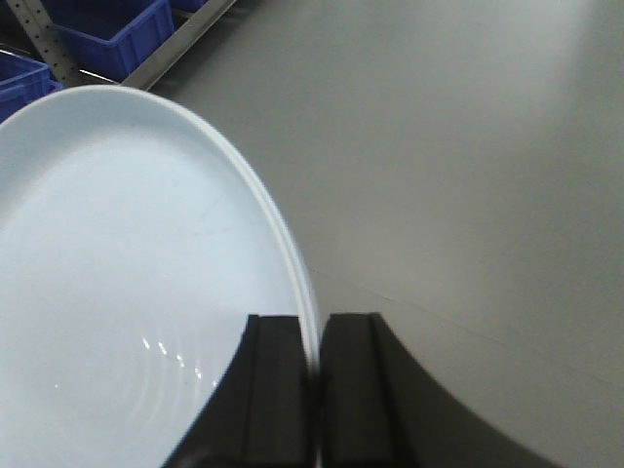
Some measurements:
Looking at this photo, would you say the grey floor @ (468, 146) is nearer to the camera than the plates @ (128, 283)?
no
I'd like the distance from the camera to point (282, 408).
about 8.1 cm
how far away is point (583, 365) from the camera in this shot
about 104.5 cm
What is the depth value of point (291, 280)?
about 12.1 cm
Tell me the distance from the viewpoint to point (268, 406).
about 8.2 cm
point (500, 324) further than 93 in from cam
no
